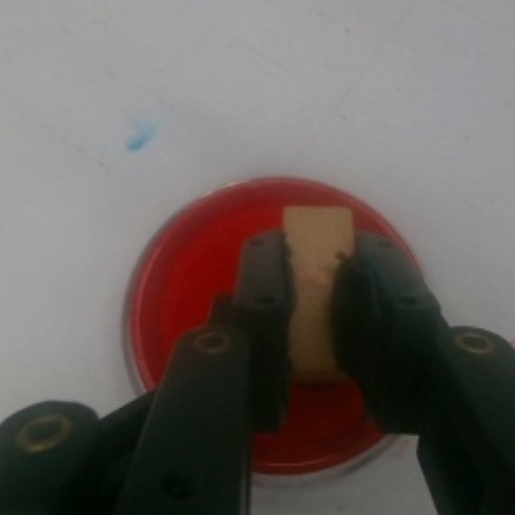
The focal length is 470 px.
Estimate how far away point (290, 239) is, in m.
0.10
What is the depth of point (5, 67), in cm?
15.8
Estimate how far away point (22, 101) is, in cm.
15.3
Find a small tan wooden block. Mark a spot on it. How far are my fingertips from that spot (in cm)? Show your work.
Where the fingertips would meet: at (314, 293), depth ≈ 11.2 cm
Small tan wooden block: at (318, 228), depth ≈ 9.9 cm
Forward = object depth - fingertip depth = 9.9 - 11.2 = -1.3 cm
Right of the fingertips ≈ 0.0 cm
Down from the fingertips ≈ -1.5 cm
Straight-line distance = sqrt(forward^2 + right^2 + down^2) = sqrt((-1.3)^2 + 0.0^2 + (-1.5)^2) = 2.0 cm
